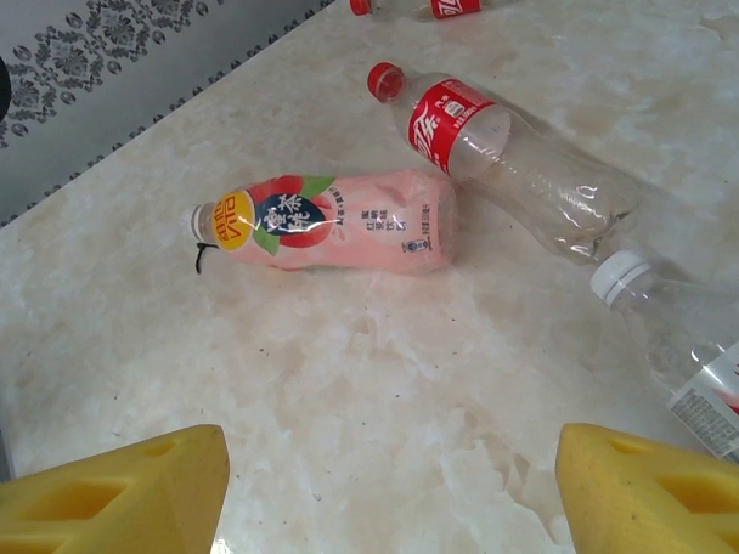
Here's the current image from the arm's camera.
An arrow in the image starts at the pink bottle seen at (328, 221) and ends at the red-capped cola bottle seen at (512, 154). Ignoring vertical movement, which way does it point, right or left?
right
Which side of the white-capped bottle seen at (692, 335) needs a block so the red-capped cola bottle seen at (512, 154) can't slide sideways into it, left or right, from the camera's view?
left
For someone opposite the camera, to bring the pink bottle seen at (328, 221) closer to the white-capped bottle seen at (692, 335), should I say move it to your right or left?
left
